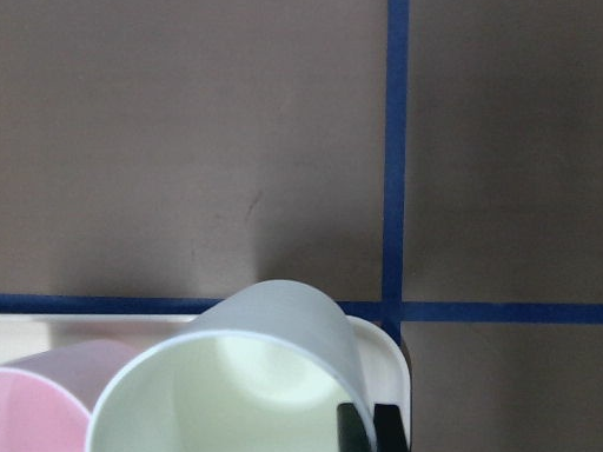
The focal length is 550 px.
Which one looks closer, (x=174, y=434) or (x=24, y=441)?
(x=174, y=434)

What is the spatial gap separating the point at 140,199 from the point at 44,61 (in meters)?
0.08

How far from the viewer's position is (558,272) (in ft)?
0.85

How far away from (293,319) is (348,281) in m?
0.10

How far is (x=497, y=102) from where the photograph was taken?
0.843ft

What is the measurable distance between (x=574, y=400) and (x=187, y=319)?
196mm

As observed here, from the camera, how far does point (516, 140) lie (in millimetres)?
257

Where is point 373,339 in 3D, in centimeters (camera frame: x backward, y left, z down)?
(-26.4, -3.5, 5.6)

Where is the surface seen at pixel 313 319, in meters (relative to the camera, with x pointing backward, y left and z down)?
(-0.178, -0.004, 0.031)

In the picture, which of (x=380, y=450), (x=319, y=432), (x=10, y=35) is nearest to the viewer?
(x=380, y=450)

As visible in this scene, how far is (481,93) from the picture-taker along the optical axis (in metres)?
0.26

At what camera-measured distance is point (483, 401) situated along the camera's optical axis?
0.875 feet

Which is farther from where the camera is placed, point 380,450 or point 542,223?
point 542,223

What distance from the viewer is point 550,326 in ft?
0.86

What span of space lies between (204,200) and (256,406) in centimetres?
10.6

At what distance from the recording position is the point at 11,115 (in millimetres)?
281

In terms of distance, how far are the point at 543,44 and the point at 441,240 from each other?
104 mm

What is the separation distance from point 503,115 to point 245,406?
177 mm

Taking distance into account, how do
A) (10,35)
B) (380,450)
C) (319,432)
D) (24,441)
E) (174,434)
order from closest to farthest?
(380,450) → (174,434) → (319,432) → (24,441) → (10,35)

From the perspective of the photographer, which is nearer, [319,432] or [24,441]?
[319,432]

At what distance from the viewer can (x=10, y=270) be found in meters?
0.29

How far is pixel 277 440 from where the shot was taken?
0.21 metres

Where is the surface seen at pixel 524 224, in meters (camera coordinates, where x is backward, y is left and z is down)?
(-0.259, -0.108, -0.001)
